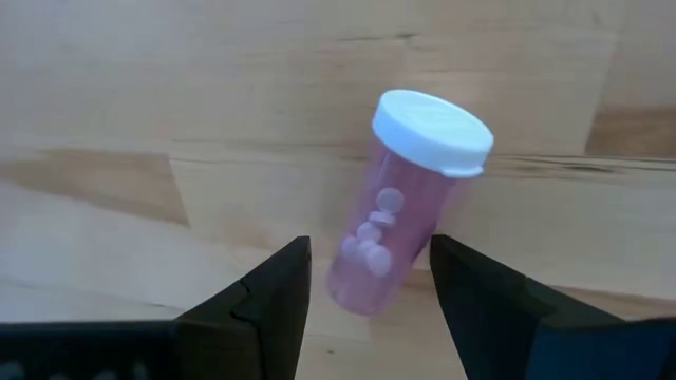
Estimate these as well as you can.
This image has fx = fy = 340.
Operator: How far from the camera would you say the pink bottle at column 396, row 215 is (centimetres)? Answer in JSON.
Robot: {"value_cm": 8.7}
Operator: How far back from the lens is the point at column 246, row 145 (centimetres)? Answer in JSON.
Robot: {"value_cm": 10.5}
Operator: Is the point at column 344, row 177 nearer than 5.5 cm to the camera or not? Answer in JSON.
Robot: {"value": false}
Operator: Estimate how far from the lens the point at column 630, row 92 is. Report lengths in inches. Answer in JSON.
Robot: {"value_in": 2.9}
